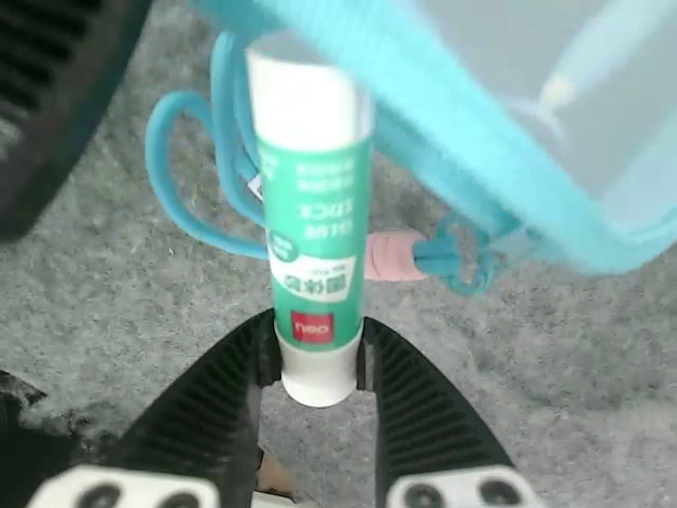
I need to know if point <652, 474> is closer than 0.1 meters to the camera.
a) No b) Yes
a)
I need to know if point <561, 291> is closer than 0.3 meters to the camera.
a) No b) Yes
b)
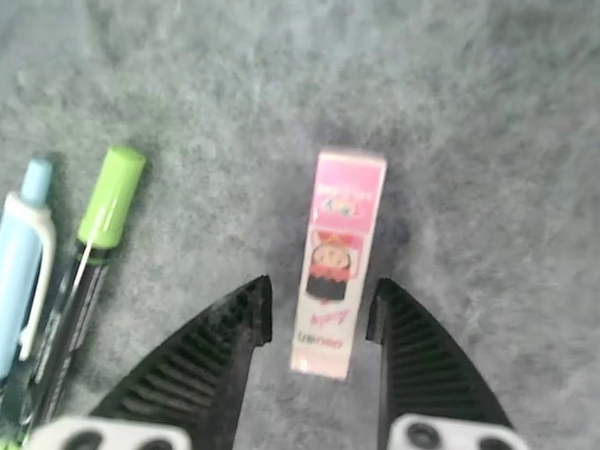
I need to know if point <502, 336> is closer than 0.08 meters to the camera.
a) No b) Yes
a)
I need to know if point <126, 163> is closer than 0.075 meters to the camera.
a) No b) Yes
a)
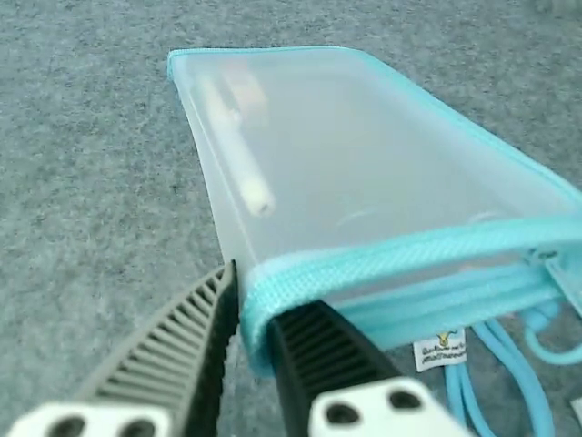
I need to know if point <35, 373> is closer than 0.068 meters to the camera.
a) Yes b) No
b)
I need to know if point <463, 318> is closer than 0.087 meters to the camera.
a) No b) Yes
a)
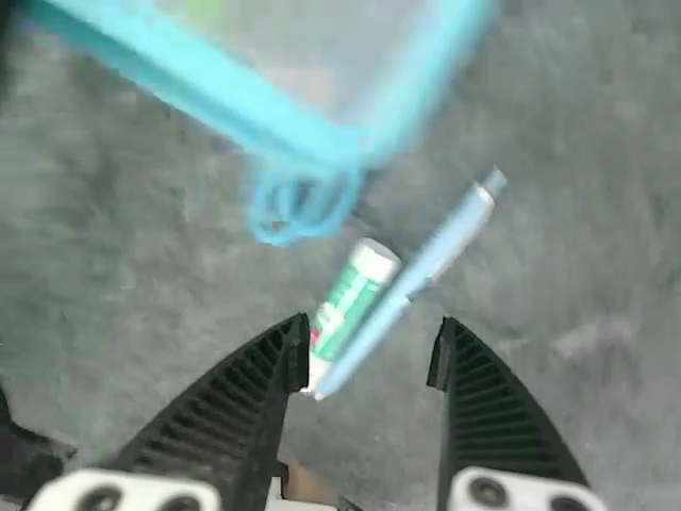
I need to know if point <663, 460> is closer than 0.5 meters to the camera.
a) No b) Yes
b)
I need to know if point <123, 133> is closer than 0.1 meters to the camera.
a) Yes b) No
b)
